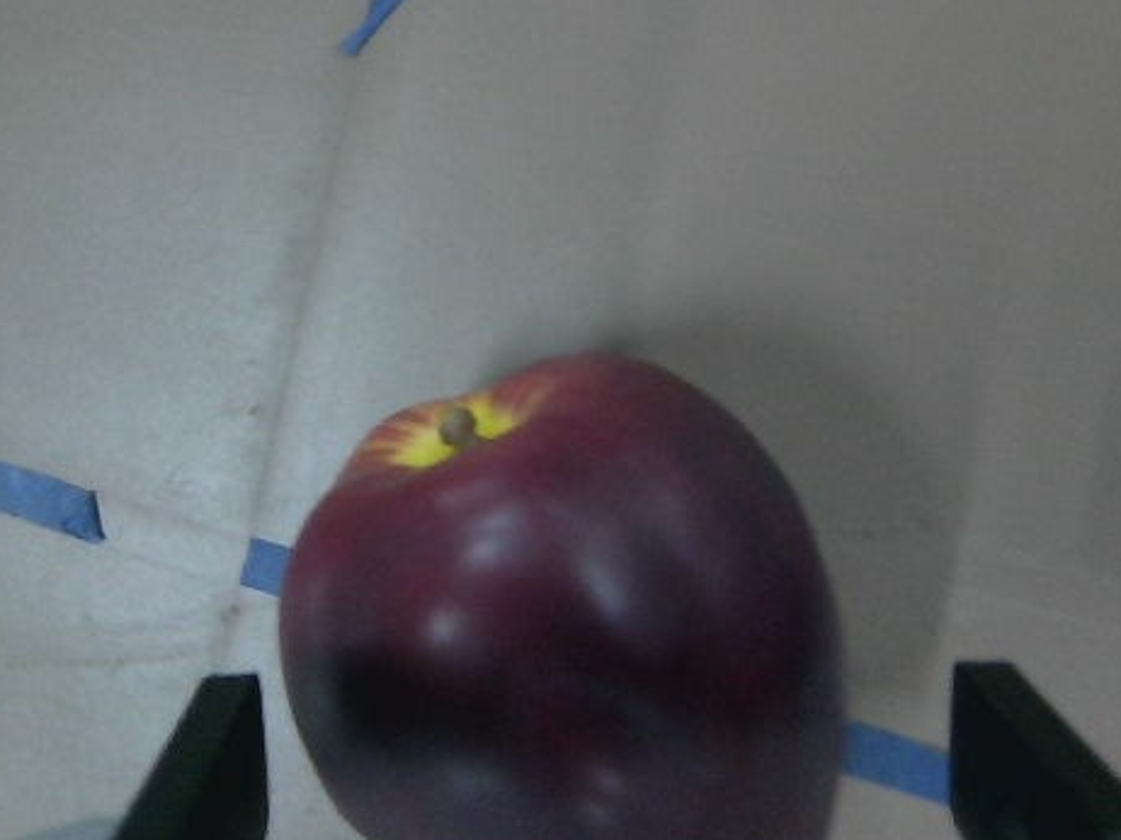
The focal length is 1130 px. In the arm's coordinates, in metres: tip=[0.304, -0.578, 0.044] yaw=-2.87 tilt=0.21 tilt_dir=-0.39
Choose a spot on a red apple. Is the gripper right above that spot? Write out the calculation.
Red apple: pixel (564, 649)
Where the gripper would land: (600, 696)
Gap right in the image ≈ -0.005 m
Gap up in the image ≈ 0.007 m
Image right, in the arm's axes = (cos(yaw), sin(yaw)) = (cos(-2.87), sin(-2.87)) = (-0.963, -0.268)
Image up, in the arm's axes = (-sin(yaw), cos(yaw)) = (0.268, -0.963)
Move = gap right · image right + gap up · image up = -0.005 · (-0.963, -0.268) + 0.007 · (0.268, -0.963) = (0.007, -0.005) m
Target = tip + move = (0.304, -0.578) + (0.007, -0.005) = (0.311, -0.583) m
Distance to move = √(0.007² + (-0.005)²) = 0.009 m
Lined up (within 0.02 m)? 0.009 < 0.02, so yes
